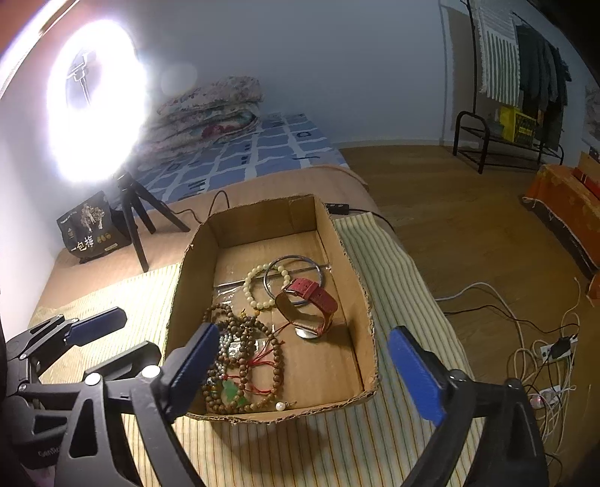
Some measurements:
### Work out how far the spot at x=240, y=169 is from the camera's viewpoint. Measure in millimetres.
About 651mm.

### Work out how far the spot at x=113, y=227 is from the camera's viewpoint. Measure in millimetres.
About 389mm.

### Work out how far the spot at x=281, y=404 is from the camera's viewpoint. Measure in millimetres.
About 176mm.

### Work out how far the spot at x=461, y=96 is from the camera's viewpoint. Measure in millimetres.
About 1185mm.

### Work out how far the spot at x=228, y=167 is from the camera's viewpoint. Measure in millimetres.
About 688mm.

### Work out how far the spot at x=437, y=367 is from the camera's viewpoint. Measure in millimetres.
About 71mm.

